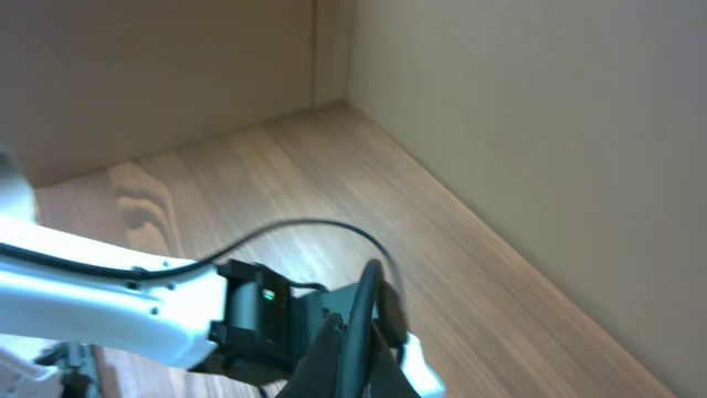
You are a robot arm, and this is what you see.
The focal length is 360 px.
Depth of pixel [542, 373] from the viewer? 569 mm
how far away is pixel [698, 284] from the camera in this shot 492 mm
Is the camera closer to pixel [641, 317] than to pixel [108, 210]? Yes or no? yes
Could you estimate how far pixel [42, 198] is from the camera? 732 mm
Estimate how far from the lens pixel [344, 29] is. 928 mm
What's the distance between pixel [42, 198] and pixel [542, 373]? 998 mm
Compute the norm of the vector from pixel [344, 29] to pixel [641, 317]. 873 mm
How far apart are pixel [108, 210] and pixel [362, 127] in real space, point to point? 626 mm
